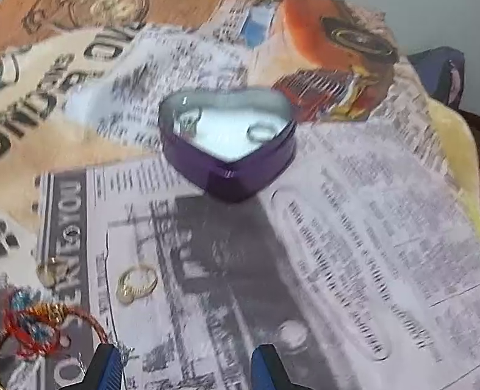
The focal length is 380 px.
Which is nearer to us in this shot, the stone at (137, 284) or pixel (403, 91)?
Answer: stone at (137, 284)
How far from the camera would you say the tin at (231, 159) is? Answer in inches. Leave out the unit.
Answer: 8.9
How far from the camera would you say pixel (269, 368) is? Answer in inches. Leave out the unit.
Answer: 3.9
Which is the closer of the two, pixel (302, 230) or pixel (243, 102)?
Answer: pixel (302, 230)
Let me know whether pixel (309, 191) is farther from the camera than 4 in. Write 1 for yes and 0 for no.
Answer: 1
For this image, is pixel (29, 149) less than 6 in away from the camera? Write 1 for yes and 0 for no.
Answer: 0
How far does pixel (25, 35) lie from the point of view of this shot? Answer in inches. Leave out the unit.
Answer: 19.2
